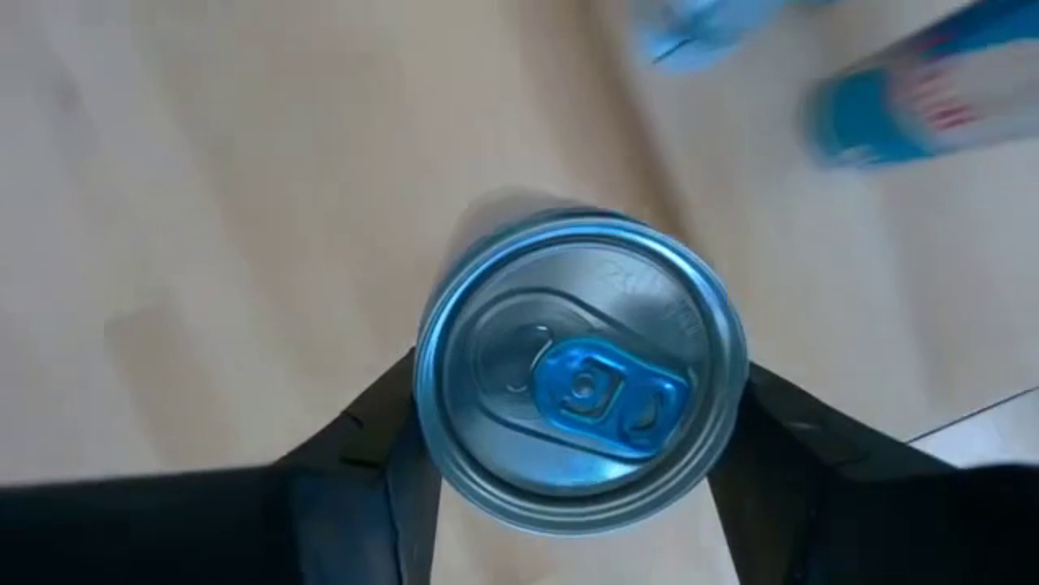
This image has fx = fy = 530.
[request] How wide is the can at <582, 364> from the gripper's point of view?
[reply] Around 5.0 centimetres
